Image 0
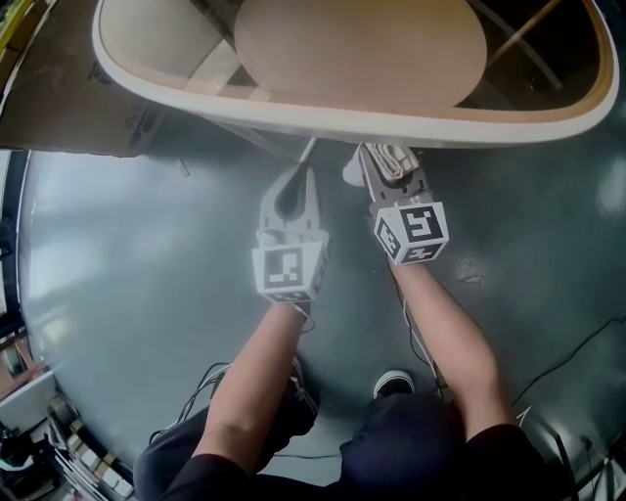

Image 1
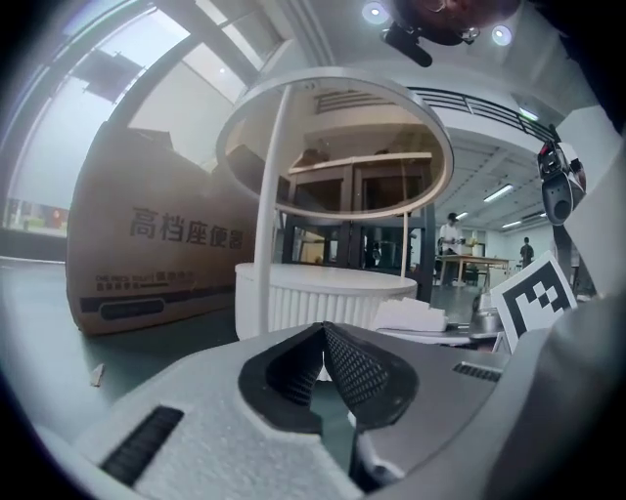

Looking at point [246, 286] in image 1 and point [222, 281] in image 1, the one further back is point [222, 281] in image 1.
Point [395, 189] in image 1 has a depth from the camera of 73.6 cm.
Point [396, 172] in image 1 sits 64.2 cm from the camera.
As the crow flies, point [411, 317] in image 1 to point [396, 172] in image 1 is 74.0 cm.
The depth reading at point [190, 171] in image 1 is 33.1 cm.
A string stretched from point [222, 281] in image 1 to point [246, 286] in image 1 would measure 36.2 cm.
